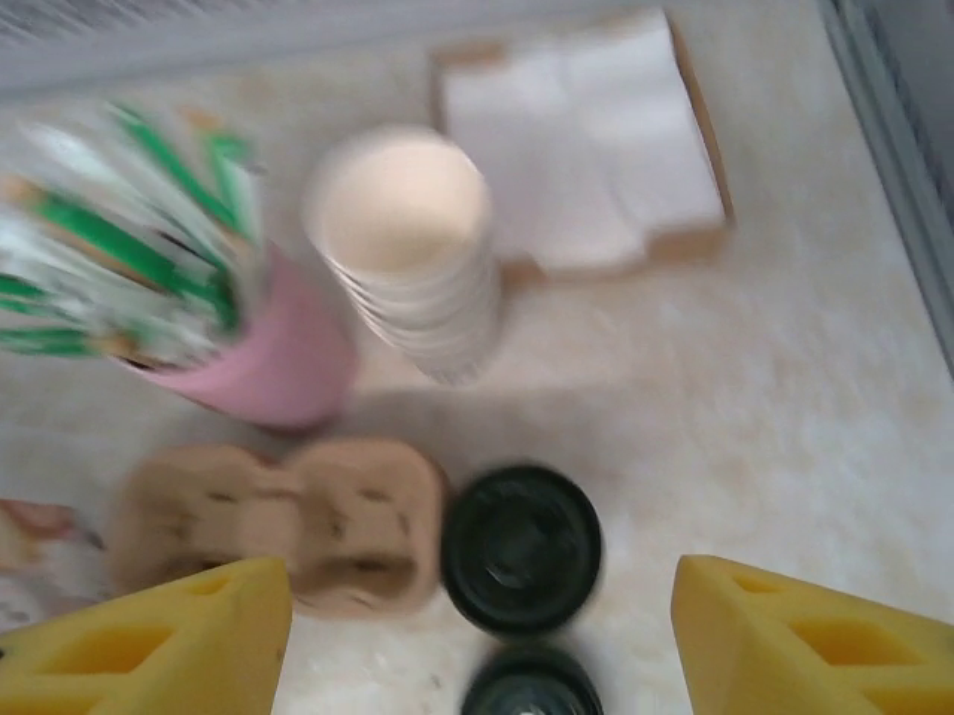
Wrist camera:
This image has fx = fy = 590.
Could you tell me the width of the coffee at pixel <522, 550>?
About 3.2 in.
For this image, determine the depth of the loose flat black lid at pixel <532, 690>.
I'd say 13.4 in.
